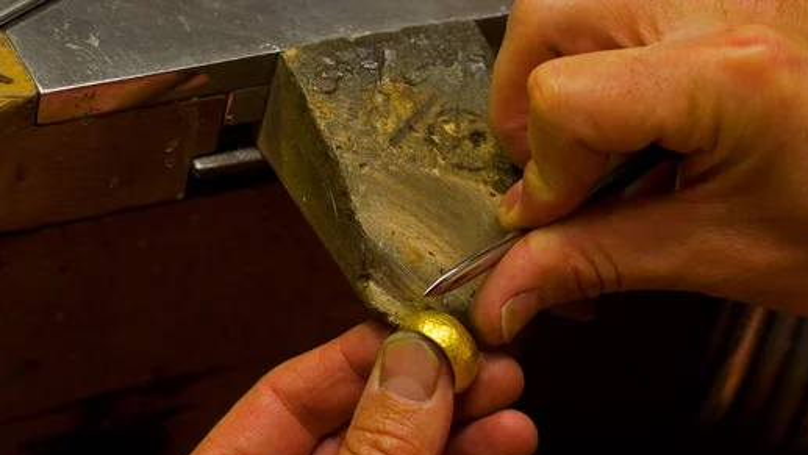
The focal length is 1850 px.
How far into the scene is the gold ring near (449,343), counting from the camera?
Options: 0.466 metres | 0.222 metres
0.466 metres
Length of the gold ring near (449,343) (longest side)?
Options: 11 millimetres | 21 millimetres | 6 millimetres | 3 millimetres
21 millimetres
